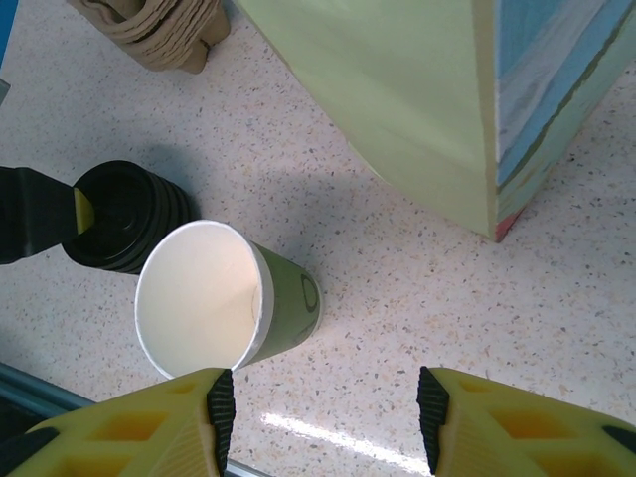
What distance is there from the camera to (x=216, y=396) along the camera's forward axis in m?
0.082

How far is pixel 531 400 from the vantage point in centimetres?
7.2

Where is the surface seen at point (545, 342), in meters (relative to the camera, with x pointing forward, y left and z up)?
(0.234, -0.137, -0.061)

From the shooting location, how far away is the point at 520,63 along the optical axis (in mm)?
86

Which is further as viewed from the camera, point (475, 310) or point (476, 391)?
point (475, 310)

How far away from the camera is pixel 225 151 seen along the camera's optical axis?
1.182 ft

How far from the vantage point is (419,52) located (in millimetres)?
89

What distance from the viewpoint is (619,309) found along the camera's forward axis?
0.729 feet

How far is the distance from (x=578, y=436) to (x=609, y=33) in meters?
0.131

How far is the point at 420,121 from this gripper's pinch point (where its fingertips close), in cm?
8.9

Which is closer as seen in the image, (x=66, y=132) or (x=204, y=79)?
(x=204, y=79)

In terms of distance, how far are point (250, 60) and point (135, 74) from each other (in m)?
0.156

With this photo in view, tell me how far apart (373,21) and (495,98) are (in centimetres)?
3.4

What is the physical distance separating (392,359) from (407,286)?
0.051 meters

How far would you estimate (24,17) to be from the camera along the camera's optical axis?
55.2cm

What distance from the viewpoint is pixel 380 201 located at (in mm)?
292

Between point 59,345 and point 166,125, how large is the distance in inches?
10.14

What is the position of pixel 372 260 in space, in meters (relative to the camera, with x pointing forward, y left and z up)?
(0.287, -0.039, -0.013)

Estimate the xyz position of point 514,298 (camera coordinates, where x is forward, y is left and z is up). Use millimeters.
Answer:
(245, -123, -36)

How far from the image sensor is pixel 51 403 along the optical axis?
0.392 m

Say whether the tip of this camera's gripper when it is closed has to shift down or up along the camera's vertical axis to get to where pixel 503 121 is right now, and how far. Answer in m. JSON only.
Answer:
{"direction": "up", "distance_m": 0.067}

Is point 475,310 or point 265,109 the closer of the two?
point 475,310

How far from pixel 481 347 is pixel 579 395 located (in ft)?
0.188

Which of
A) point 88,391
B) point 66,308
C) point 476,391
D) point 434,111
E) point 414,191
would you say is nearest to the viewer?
point 476,391

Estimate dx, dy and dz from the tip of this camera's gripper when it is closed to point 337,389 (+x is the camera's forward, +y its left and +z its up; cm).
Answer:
(18.7, -1.2, -7.1)

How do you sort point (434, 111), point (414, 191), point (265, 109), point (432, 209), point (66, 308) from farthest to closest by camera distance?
point (66, 308)
point (265, 109)
point (432, 209)
point (414, 191)
point (434, 111)

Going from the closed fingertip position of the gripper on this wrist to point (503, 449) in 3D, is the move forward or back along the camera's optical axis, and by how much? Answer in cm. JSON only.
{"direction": "back", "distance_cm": 3.6}
